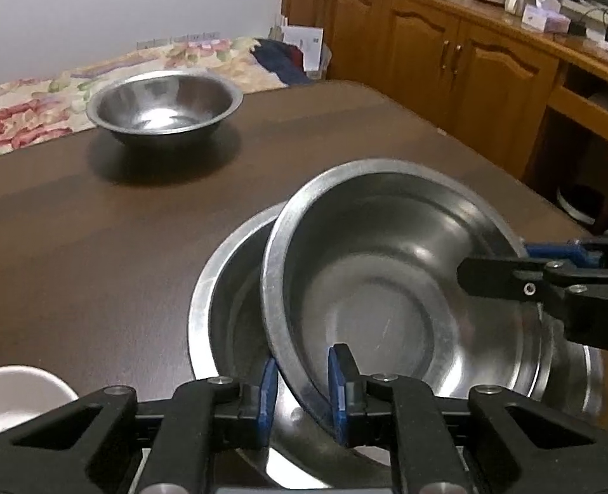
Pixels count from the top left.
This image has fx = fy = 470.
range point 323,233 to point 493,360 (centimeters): 9
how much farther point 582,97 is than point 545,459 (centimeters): 99
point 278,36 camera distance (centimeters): 201
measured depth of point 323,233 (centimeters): 19
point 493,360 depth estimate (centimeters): 19
